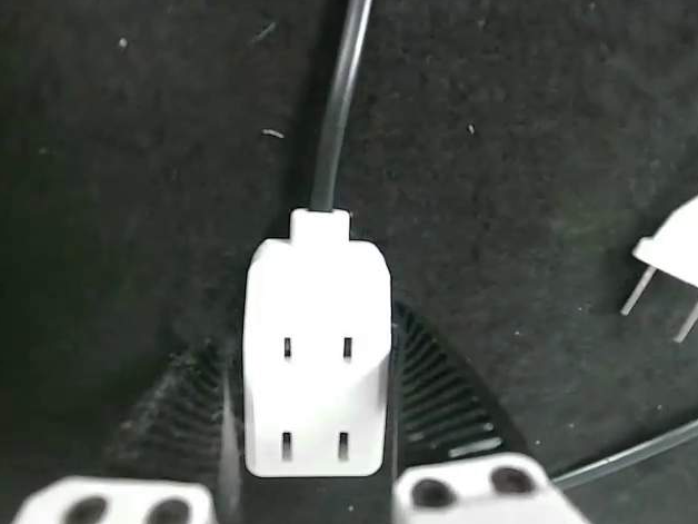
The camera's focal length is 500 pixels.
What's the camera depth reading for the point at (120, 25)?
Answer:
Roughly 0.093 metres.
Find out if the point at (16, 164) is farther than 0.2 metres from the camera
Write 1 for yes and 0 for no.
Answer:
0
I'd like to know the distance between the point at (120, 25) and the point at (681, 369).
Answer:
Roughly 0.165 metres.
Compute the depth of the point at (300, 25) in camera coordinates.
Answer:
Roughly 0.098 metres.
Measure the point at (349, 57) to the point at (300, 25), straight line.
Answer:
Roughly 0.011 metres.
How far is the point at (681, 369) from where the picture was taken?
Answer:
Roughly 0.146 metres.
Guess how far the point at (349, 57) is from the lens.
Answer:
Roughly 0.097 metres.
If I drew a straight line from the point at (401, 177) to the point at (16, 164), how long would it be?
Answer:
Roughly 0.079 metres.
